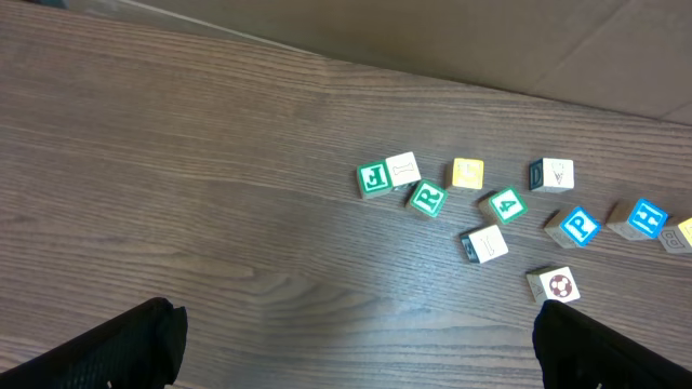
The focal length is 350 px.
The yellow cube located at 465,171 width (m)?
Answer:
0.035 m
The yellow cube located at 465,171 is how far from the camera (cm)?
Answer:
35.6 cm
